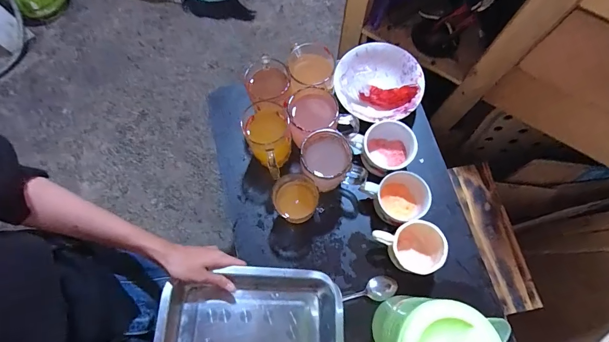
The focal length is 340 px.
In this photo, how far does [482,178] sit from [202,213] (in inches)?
38.89

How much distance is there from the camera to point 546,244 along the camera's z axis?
961 mm

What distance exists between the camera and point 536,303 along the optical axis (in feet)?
2.09

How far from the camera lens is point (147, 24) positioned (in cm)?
149.5

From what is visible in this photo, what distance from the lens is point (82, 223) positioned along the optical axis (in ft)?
1.32

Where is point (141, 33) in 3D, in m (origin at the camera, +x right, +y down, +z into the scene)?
(-0.720, -0.609, 1.493)

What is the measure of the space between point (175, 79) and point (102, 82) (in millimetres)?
298

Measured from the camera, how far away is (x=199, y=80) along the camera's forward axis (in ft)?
4.71

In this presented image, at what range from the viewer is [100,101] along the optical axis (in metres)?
1.41

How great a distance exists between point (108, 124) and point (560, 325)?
5.292 ft

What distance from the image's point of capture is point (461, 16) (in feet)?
2.17

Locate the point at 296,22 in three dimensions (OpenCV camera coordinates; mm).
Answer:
(-36, -700, 1588)

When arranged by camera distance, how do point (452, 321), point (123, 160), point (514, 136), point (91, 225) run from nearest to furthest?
point (452, 321) → point (91, 225) → point (514, 136) → point (123, 160)

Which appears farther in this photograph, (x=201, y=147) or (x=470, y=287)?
(x=201, y=147)

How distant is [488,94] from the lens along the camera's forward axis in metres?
0.70

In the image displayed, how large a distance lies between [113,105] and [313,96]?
3.898 feet

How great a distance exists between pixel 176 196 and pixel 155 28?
0.77 metres

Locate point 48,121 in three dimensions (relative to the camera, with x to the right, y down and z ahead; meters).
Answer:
(-1.047, -0.201, 1.377)

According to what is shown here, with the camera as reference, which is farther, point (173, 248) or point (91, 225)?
point (173, 248)

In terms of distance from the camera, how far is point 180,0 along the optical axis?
4.961ft

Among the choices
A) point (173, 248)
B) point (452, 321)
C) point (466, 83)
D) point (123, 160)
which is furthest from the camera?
point (123, 160)

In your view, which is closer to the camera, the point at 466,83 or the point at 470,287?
the point at 470,287

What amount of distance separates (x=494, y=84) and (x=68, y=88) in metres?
1.55
